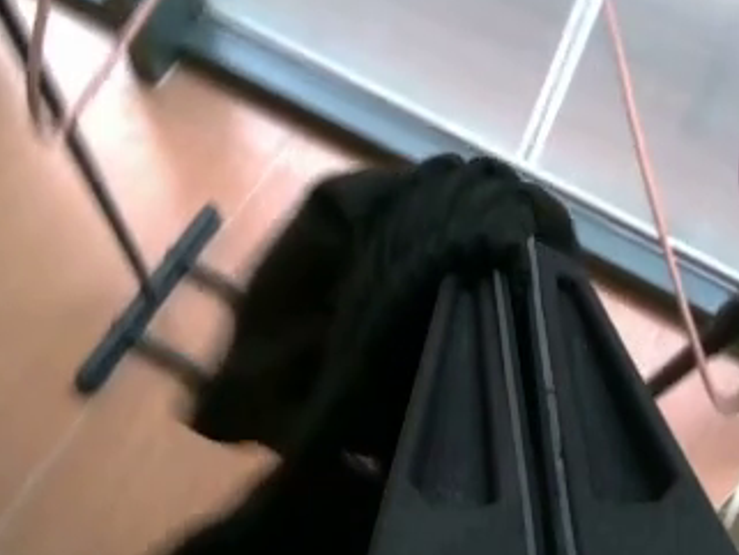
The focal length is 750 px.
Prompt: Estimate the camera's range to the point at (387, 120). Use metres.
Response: 1.518 m or so.

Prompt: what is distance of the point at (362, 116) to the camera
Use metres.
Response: The point at (362, 116) sits about 1.517 m away.

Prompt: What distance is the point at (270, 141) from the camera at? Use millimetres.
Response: Looks like 1495 mm.

